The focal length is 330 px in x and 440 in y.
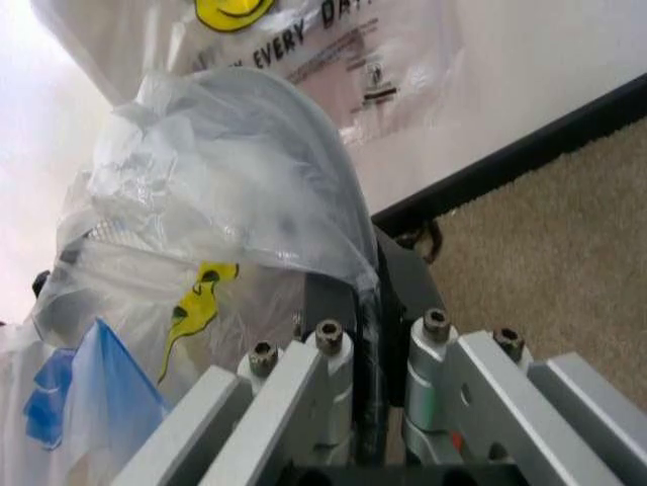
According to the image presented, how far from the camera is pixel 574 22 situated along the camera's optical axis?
348mm

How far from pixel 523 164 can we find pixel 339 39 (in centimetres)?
30.4

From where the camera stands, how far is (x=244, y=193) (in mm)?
116

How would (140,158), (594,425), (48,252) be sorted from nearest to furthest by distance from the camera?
(594,425)
(140,158)
(48,252)

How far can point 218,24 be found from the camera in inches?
12.67

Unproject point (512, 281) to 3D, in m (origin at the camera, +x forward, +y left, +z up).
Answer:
(0.412, -0.243, -0.034)

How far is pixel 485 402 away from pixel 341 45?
292 millimetres

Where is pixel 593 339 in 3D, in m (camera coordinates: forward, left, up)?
(0.346, -0.292, -0.075)

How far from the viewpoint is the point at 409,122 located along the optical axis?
0.32 meters

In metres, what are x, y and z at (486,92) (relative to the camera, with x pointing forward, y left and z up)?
(0.394, -0.202, 0.139)

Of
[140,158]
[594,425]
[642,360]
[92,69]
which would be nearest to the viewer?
[594,425]

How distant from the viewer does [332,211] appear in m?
0.11

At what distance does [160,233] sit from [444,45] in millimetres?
248

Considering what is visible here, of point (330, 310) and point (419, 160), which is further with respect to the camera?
point (419, 160)

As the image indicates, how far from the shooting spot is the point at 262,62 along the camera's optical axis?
0.33m

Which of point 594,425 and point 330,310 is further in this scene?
point 330,310

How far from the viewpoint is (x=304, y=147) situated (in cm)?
11.9

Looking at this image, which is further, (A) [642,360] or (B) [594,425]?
(A) [642,360]

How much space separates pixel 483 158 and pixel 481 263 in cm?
10.9

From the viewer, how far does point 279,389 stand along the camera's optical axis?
6.8cm

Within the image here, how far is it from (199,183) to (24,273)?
0.69m

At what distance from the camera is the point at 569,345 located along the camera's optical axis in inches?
13.98

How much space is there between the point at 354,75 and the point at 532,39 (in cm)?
20.7
